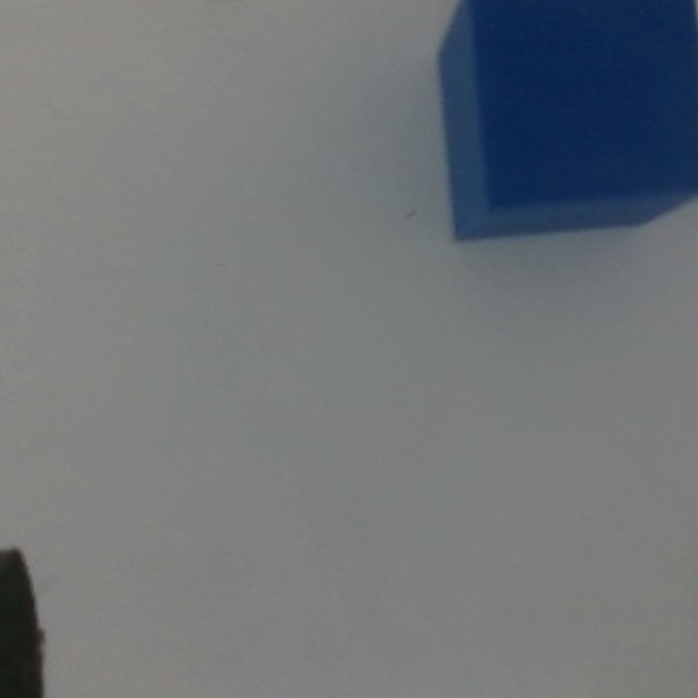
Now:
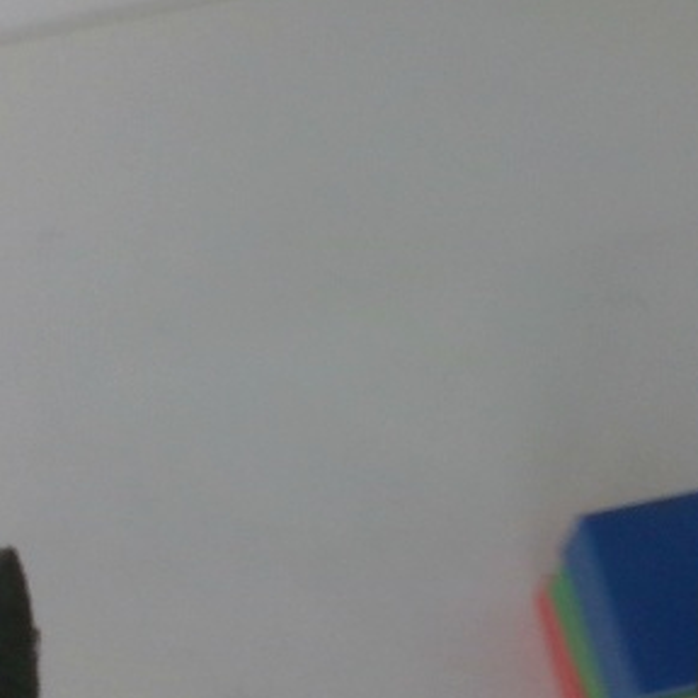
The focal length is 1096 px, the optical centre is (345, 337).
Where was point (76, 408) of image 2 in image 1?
[279, 313]
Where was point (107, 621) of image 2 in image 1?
[323, 686]
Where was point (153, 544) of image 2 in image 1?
[401, 565]
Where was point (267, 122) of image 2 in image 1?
out of view
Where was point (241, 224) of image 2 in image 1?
hidden
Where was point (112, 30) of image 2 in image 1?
out of view
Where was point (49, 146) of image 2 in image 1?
out of view
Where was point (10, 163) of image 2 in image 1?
out of view
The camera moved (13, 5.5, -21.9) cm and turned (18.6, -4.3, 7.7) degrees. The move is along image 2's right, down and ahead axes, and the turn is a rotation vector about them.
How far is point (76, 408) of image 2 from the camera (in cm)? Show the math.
Match in image 1: (279, 313)
Lens distortion: small
Corrected for the turn = (279, 313) rotated by (-18.6, 4.3, -7.7) degrees = (383, 682)
Disparity in x = 383 − 76 = 307 px
Pixels from centre = 383 − 345 = 38 px
Depth = (focal length × move right − pixels from centre × move ahead) / disparity = (1096 × 13 − 38 × (-21.9)) / 307 = (14248 − (-832.2)) / 307 = 15080.2 / 307 = 49.1 cm
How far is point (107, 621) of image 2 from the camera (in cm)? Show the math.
Match in image 1: (323, 686)
Lens distortion: small
Corrected for the turn = (323, 686) rotated by (-18.6, 4.3, -7.7) degrees = (492, 1136)
Disparity in y = 1136 − 621 = 515 px
Pixels from centre = 1136 − 337 = 799 px
Depth = (focal length × move down − pixels from centre × move ahead) / disparity = (1096 × 5.5 − 799 × (-21.9)) / 515 = (6028 − (-17498.1)) / 515 = 23526.1 / 515 = 45.7 cm
